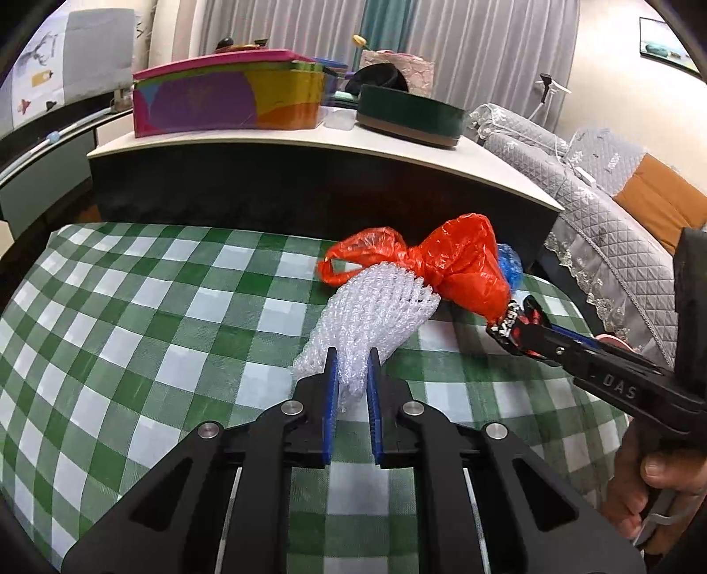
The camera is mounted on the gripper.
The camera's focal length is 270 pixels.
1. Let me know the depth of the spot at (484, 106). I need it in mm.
The camera is 1255 millimeters from the spot at (484, 106).
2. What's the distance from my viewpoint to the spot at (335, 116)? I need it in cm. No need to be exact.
About 27 centimeters from the camera.
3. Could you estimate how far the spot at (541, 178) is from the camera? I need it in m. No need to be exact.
It's about 0.84 meters away.
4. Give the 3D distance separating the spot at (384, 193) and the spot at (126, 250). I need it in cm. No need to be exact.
Around 27 centimeters.
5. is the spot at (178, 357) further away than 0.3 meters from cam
no
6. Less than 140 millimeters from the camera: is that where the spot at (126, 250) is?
no
